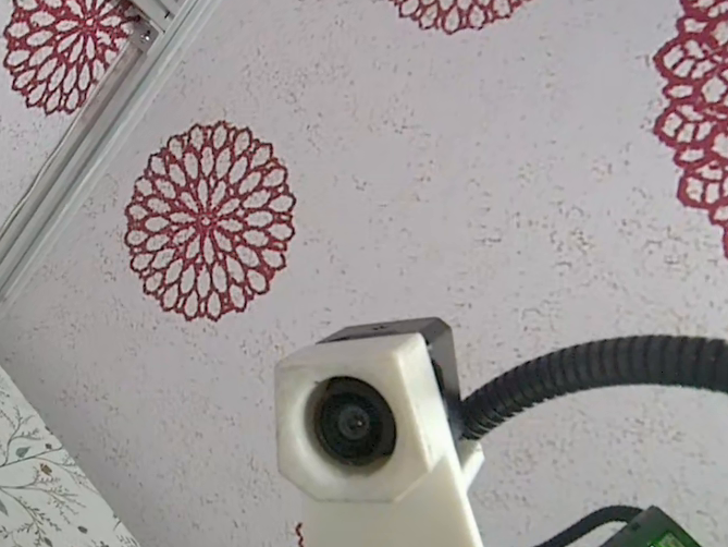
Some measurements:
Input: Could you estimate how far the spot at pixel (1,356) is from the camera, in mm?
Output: Around 835 mm.
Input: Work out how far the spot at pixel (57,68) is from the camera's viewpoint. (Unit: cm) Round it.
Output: Around 74 cm.
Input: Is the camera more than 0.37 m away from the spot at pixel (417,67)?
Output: Yes.
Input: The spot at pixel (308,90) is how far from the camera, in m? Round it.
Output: Around 0.80 m.
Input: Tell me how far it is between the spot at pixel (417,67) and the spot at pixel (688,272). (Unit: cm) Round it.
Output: Around 30 cm.
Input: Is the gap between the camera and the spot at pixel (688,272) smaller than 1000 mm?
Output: Yes.
